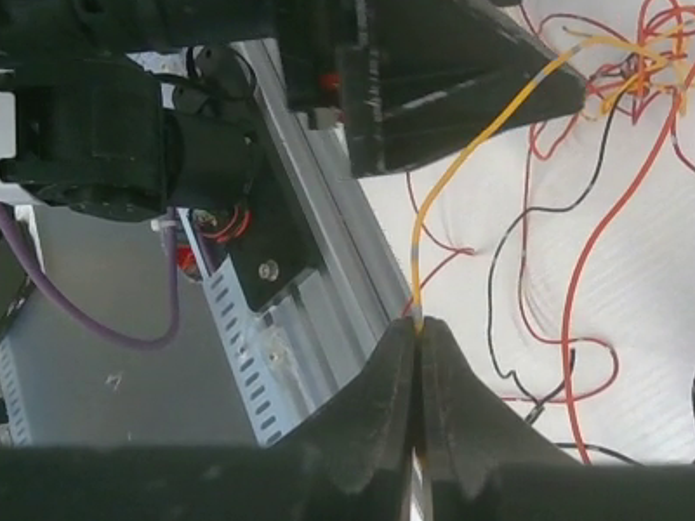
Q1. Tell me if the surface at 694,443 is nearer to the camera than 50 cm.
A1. Yes.

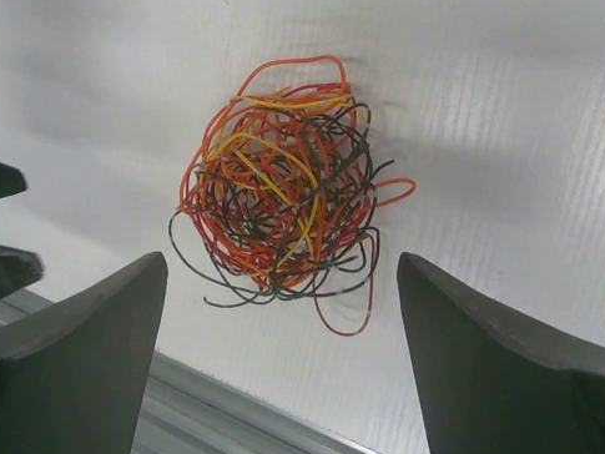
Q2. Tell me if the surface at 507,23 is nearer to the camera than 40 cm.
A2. Yes.

